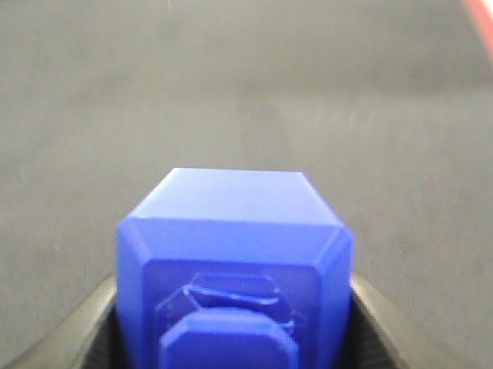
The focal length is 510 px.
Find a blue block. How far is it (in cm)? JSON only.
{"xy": [234, 258], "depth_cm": 9.5}
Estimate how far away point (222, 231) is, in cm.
10.2
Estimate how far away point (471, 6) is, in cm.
75.4
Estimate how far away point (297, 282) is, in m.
0.094
